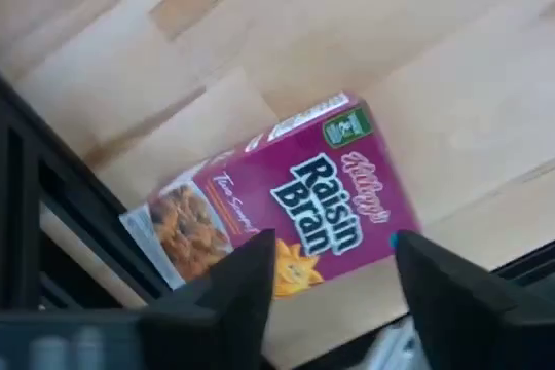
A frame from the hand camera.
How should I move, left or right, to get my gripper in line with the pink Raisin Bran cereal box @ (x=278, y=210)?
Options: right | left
left

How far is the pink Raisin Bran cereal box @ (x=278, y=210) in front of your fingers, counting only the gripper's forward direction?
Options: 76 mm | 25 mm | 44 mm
44 mm

